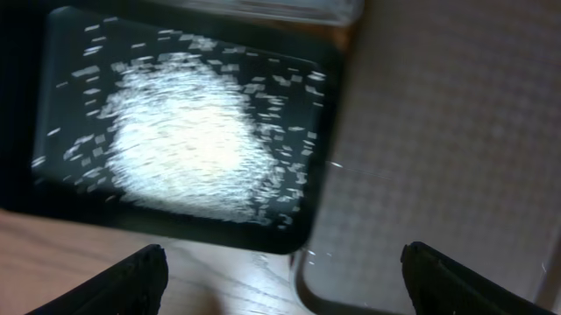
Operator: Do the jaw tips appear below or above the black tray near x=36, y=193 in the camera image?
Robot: In the camera image, the jaw tips are below the black tray near x=36, y=193.
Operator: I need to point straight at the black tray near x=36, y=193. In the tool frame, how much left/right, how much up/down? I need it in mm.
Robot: The gripper should go 225 millimetres left and 71 millimetres down.
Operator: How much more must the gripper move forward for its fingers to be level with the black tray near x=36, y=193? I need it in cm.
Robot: 14.5 centimetres.
